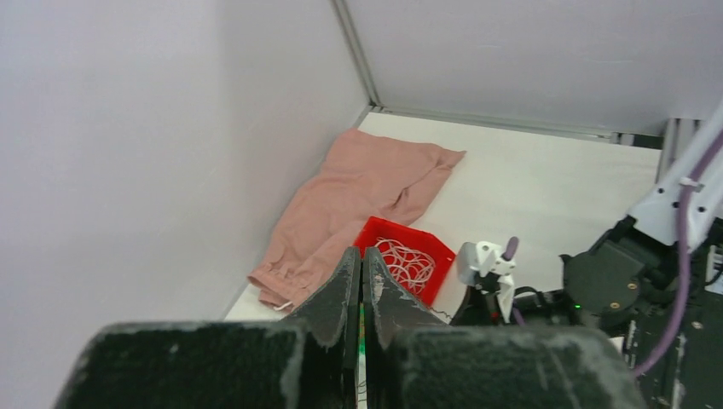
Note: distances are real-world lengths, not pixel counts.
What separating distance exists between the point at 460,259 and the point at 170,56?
58.4 cm

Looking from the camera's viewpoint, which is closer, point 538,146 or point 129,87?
point 129,87

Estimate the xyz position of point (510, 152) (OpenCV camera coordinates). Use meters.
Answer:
(0.323, -0.119, 0.830)

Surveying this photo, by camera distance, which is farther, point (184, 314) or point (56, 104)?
point (184, 314)

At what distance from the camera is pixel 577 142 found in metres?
0.792

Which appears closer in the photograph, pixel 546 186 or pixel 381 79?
pixel 546 186

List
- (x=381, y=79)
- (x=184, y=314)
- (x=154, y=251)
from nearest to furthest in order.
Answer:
1. (x=154, y=251)
2. (x=184, y=314)
3. (x=381, y=79)

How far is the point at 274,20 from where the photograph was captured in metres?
0.778

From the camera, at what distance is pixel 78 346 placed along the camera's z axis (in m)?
0.595

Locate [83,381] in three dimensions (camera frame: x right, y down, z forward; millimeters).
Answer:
(-24, 15, 31)

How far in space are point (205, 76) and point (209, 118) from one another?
7.6 centimetres

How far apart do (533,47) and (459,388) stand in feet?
2.907

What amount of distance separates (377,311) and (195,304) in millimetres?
794

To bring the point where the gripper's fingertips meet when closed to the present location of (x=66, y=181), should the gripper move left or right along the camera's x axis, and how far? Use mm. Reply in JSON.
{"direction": "left", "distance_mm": 443}

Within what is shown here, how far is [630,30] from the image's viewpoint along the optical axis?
2.163 ft

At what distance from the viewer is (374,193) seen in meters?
0.861

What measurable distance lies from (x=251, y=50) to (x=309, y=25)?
18.0cm

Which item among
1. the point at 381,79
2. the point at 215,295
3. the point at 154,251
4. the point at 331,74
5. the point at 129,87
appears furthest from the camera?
the point at 381,79

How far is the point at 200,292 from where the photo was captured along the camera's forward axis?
770 mm

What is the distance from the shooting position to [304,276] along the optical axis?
29.36 inches

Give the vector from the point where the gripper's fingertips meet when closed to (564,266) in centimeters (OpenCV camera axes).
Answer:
(17.8, 3.6, 17.8)

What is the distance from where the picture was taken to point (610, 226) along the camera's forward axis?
0.664 m

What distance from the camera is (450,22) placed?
81.3 centimetres

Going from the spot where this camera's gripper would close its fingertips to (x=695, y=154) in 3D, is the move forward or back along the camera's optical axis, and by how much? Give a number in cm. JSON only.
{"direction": "forward", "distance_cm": 18.1}

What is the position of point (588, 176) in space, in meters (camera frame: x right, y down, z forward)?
(0.445, -0.058, 0.736)

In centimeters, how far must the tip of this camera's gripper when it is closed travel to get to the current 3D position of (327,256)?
61.2

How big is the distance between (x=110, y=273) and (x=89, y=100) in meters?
0.282
